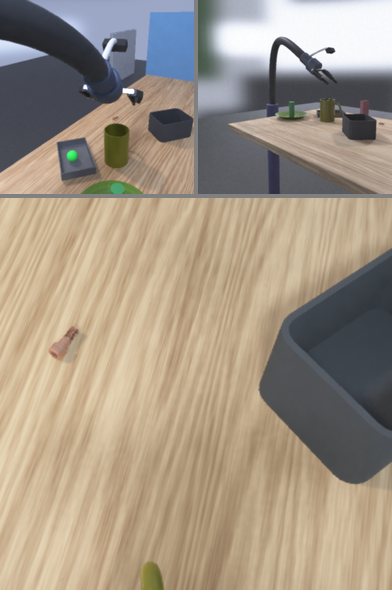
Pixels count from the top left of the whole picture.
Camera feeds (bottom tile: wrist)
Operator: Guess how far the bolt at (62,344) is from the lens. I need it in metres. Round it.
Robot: 0.40 metres.
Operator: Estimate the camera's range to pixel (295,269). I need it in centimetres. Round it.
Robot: 47 centimetres.
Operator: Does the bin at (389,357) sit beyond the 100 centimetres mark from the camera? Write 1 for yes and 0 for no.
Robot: 0
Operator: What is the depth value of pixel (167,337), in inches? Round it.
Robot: 17 inches.
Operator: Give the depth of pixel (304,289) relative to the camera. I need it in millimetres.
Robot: 461 millimetres.
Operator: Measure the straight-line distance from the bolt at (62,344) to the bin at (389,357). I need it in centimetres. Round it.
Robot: 25 centimetres.
